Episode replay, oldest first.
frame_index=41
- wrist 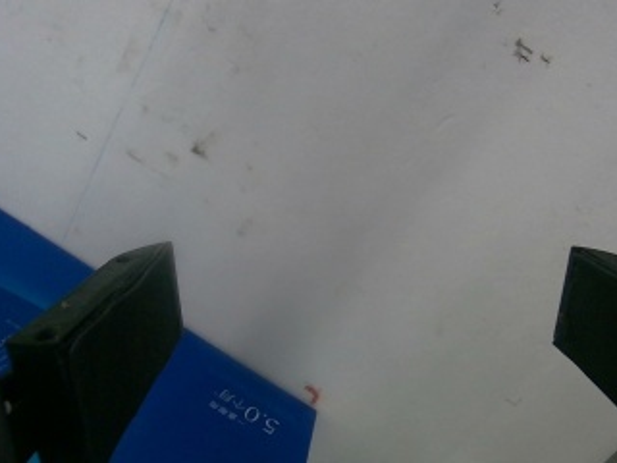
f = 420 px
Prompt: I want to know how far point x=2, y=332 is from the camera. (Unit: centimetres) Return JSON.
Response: {"value_cm": 15.8}

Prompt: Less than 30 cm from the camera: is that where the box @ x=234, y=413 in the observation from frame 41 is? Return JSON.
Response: {"value": true}

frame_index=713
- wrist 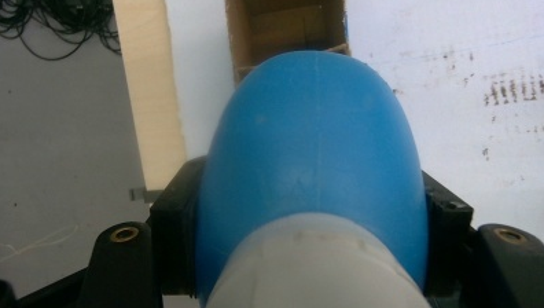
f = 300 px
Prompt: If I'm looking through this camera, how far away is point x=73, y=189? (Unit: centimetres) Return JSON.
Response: {"value_cm": 120.2}

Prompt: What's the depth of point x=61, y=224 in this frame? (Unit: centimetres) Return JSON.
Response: {"value_cm": 122.9}

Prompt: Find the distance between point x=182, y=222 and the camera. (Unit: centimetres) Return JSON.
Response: {"value_cm": 7.0}

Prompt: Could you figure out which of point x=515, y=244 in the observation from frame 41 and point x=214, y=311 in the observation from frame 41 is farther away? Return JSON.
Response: {"value": "point x=214, y=311 in the observation from frame 41"}

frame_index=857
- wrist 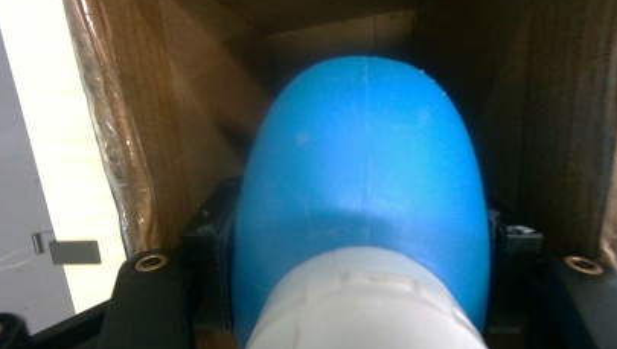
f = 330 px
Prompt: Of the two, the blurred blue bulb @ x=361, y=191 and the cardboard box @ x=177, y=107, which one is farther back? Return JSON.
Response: {"value": "cardboard box"}

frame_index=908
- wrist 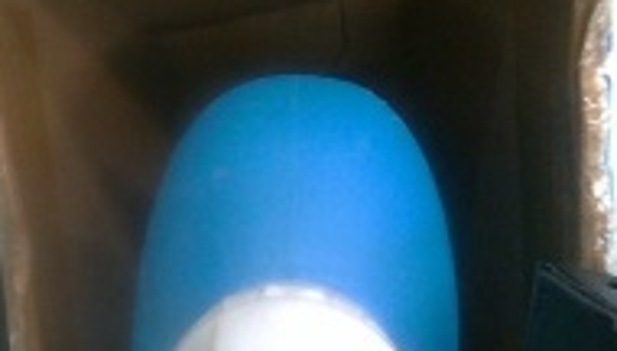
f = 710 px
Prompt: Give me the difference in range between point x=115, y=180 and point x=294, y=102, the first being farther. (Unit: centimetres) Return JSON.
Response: {"value_cm": 5.3}

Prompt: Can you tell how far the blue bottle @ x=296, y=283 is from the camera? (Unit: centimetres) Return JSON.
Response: {"value_cm": 9.2}

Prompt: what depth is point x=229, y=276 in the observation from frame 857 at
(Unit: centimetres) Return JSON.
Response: {"value_cm": 7.3}

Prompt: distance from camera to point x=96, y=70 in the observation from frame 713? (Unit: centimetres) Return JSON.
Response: {"value_cm": 113.6}

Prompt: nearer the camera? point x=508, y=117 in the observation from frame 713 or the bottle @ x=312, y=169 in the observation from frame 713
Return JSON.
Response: {"value": "bottle @ x=312, y=169 in the observation from frame 713"}

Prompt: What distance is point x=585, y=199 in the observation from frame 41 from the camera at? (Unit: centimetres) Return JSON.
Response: {"value_cm": 17.7}

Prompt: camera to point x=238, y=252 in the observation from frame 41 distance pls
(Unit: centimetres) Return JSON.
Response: {"value_cm": 20.5}

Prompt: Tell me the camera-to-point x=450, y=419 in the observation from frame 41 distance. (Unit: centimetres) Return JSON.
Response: {"value_cm": 21.3}

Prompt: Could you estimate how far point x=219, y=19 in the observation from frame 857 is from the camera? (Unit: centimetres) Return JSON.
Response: {"value_cm": 12.5}

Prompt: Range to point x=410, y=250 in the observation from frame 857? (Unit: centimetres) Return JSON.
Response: {"value_cm": 6.2}

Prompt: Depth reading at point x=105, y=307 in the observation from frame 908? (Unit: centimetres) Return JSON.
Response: {"value_cm": 15.4}

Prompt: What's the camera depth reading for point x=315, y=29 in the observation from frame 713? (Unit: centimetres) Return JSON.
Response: {"value_cm": 39.9}

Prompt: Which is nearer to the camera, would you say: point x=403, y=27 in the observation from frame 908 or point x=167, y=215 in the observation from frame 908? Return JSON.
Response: {"value": "point x=167, y=215 in the observation from frame 908"}

